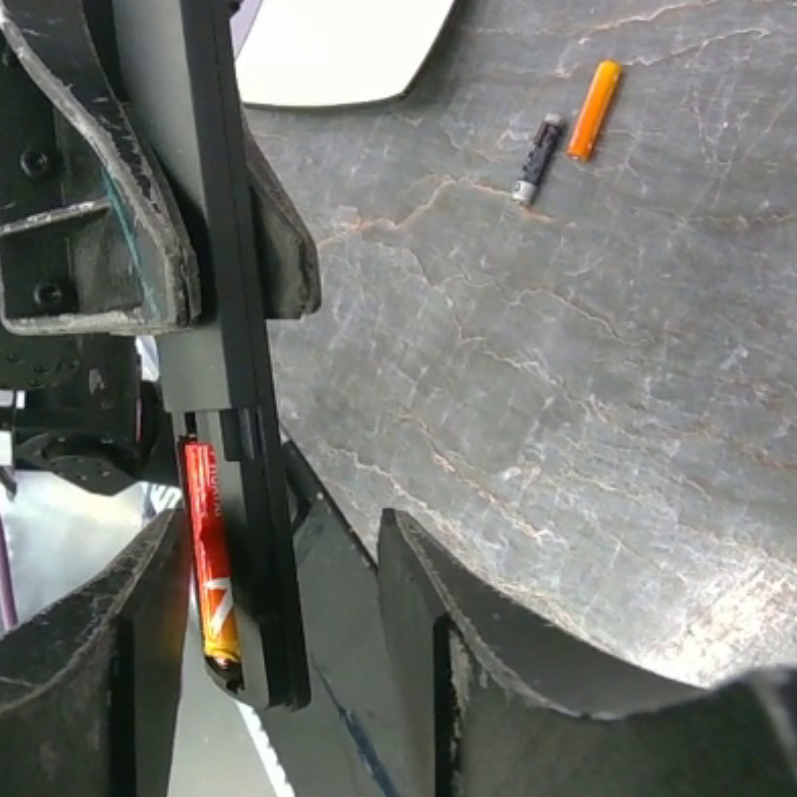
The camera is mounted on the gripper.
Is the orange battery located at column 606, row 80 to the gripper's left or to its right?

right

Along the viewing direction, how far away is the orange battery located at column 606, row 80, in cm?

35.0

